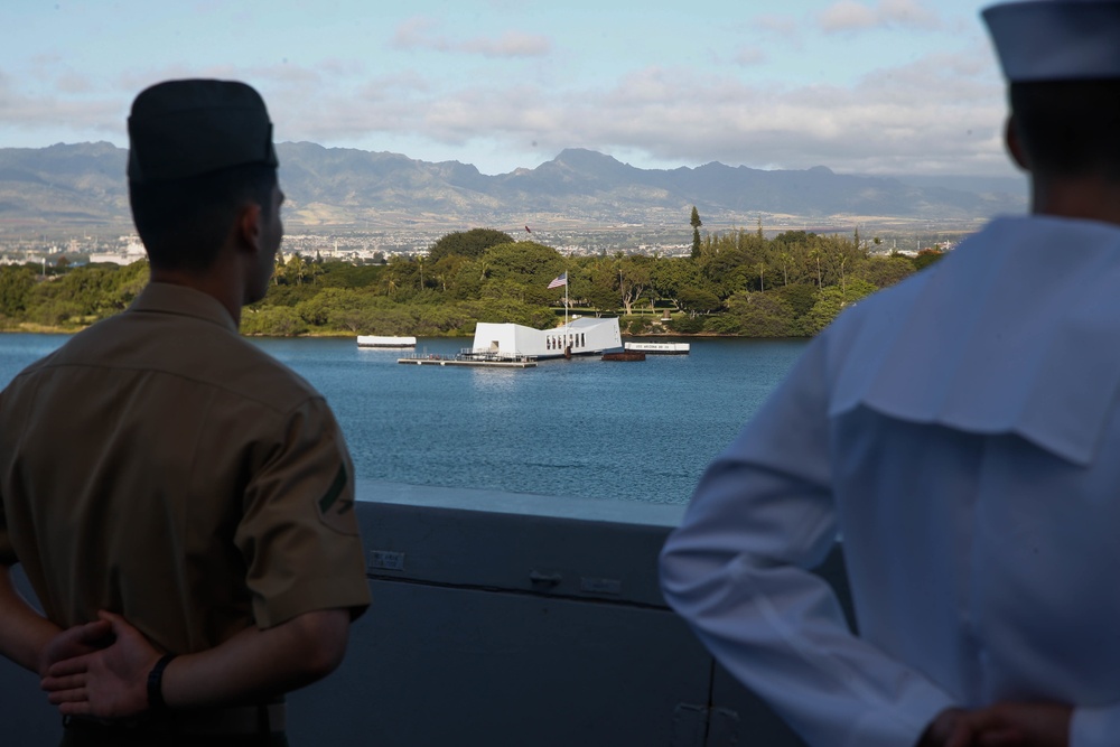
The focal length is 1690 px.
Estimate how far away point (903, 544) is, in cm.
174.2
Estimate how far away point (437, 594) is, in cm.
322.6
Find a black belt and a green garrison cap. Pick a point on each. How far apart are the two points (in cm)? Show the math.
Black belt: pixel (197, 721), depth ≈ 212.8 cm
Green garrison cap: pixel (197, 130), depth ≈ 213.4 cm
Gap across the image ≈ 74.4 cm
Depth gap = 213.4 − 212.8 = 0.6 cm
Total distance = √(gap across the image² + depth gap²) = √(74.4² + 0.6²) = 74.4 cm
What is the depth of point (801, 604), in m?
1.790
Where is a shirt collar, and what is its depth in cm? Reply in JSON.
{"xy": [183, 304], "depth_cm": 216.3}
